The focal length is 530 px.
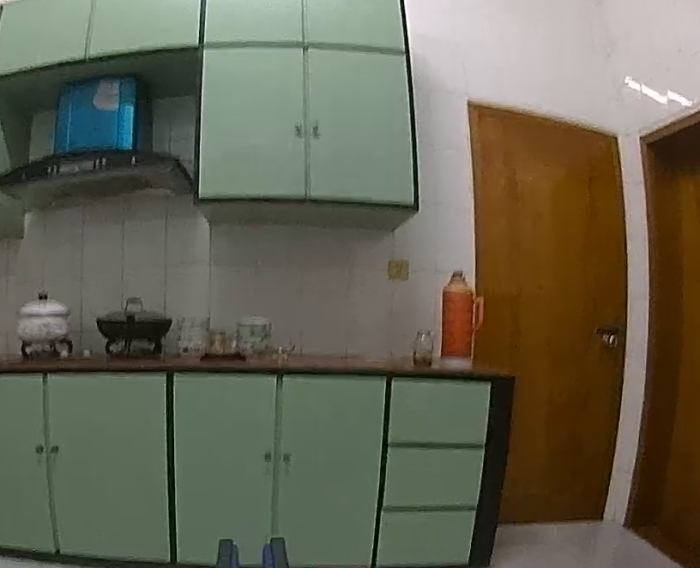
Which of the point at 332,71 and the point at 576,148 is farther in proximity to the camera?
the point at 576,148

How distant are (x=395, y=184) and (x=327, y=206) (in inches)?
10.17

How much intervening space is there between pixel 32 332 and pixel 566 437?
249.4 centimetres

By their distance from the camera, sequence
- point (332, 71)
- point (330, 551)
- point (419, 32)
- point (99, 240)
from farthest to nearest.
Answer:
point (419, 32) > point (99, 240) > point (332, 71) > point (330, 551)

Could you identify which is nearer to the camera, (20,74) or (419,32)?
(20,74)

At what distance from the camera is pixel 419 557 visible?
172.2cm

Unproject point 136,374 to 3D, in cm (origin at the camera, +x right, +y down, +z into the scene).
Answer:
(-71.2, 29.0, 164.2)

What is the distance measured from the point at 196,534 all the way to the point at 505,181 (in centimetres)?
205.9

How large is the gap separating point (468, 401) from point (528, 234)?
3.403 ft

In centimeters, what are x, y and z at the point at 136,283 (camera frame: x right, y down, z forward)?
(-92.3, -2.9, 218.3)

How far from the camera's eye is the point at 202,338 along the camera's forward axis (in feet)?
5.93

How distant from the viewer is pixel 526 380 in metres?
2.40

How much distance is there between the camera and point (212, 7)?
1.86 metres

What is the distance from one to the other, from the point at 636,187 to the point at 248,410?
2.27 m

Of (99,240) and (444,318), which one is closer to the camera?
(444,318)

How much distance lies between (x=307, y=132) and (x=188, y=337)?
86.1 centimetres

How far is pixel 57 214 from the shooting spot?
2162mm

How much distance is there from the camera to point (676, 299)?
238.8 centimetres

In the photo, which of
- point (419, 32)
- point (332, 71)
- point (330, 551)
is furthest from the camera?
point (419, 32)

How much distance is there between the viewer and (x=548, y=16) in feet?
8.48

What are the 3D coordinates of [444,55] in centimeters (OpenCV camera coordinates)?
(51.1, -117.2, 246.4)

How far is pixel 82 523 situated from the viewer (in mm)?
1575

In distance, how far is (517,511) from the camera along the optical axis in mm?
2366
